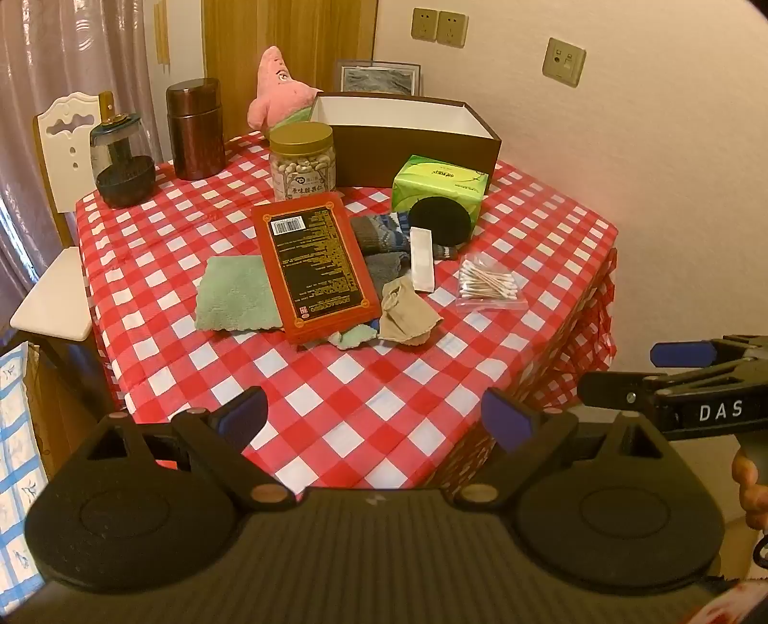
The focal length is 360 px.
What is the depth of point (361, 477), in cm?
28.2
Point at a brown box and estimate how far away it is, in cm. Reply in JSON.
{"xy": [379, 131], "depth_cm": 54.0}
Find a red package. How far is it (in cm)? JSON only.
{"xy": [321, 284], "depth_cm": 37.6}
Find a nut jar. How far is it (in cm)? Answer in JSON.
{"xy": [302, 159], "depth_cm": 46.0}
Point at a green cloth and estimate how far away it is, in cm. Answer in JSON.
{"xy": [235, 297], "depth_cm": 36.9}
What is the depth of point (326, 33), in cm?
73.3
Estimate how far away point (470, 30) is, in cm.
64.0
